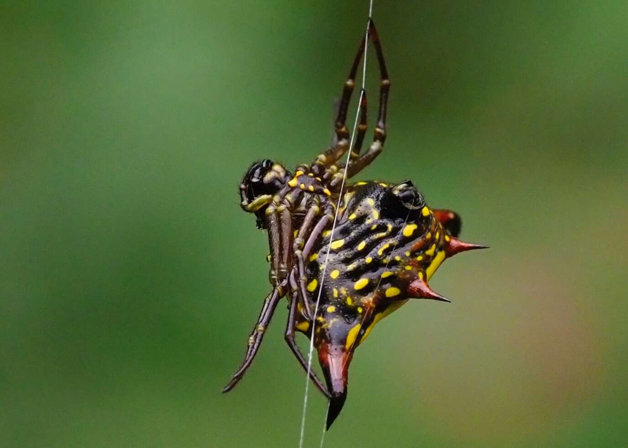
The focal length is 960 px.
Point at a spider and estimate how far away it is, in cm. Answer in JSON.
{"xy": [358, 243], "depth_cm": 3.8}
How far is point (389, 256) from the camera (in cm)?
3.8
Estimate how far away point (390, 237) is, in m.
0.038
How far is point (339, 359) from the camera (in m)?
0.035
